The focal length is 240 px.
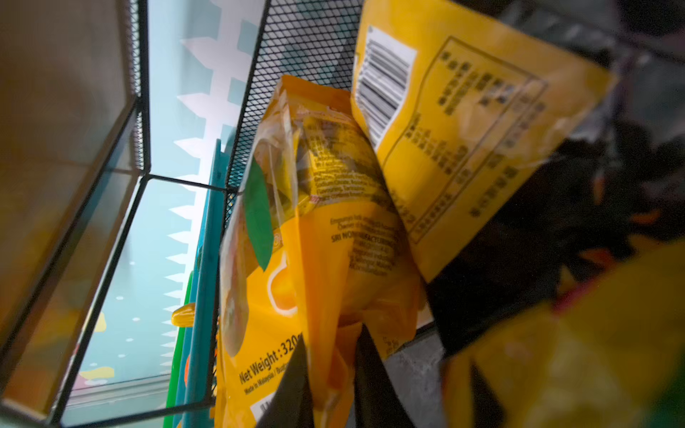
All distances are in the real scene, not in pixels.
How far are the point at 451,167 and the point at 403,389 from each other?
13.0 cm

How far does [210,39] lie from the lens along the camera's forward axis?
26.3 centimetres

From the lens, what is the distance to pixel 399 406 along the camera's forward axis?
0.060m

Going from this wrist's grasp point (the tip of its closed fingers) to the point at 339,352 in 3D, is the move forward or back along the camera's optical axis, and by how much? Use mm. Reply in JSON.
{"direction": "back", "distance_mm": 21}

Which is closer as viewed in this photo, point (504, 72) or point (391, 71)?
point (504, 72)

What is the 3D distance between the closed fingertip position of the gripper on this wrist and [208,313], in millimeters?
120

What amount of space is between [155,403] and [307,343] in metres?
1.008

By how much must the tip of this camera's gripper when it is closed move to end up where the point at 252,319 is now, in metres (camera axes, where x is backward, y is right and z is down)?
(-0.002, -0.033, -0.007)

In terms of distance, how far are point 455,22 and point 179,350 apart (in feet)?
1.553

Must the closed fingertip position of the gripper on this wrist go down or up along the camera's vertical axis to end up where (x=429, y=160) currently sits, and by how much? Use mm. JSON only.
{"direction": "up", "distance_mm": 63}

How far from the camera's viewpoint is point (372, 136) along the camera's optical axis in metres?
0.092

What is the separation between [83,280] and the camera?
125 mm

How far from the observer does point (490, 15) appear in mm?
56

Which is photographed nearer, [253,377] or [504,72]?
[504,72]

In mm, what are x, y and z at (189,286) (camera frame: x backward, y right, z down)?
(-453, -279, 144)

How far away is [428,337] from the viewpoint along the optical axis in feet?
0.418

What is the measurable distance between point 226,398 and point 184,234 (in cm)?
39.3

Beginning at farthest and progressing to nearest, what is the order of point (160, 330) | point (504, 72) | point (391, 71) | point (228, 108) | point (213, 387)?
point (160, 330) > point (228, 108) > point (213, 387) > point (391, 71) > point (504, 72)

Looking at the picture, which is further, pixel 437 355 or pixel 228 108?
pixel 228 108

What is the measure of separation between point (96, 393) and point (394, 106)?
3.496 feet

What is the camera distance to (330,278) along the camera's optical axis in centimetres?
7.5

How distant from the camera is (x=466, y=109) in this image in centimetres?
6.2

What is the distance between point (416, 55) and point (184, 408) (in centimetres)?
19.2

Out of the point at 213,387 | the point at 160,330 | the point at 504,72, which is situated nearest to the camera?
the point at 504,72

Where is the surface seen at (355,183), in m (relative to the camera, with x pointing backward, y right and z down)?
(-0.085, 0.007, -0.007)

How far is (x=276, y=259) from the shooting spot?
0.091 meters

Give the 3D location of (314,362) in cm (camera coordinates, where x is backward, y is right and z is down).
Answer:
(-7.0, -0.6, 4.3)
